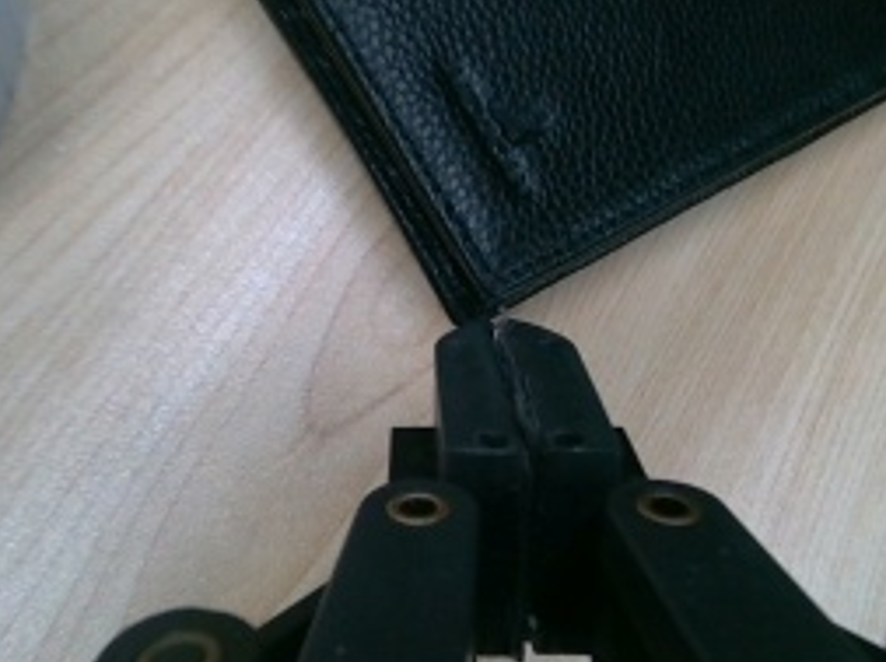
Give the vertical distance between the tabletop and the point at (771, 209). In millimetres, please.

0

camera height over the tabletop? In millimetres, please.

123

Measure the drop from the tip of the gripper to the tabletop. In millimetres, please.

20

